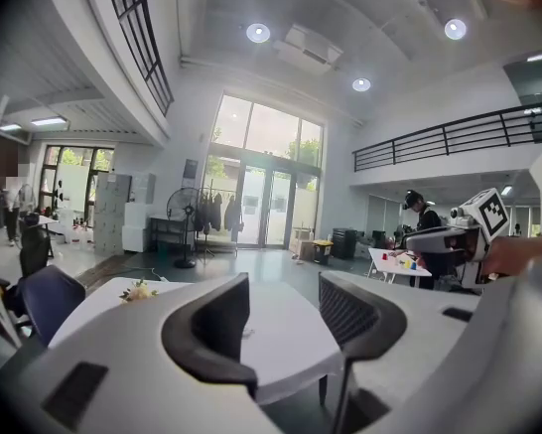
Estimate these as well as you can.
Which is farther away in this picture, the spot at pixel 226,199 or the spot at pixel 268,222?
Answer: the spot at pixel 268,222
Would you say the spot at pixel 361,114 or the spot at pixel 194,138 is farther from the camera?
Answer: the spot at pixel 361,114
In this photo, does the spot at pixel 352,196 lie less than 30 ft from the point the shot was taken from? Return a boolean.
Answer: true
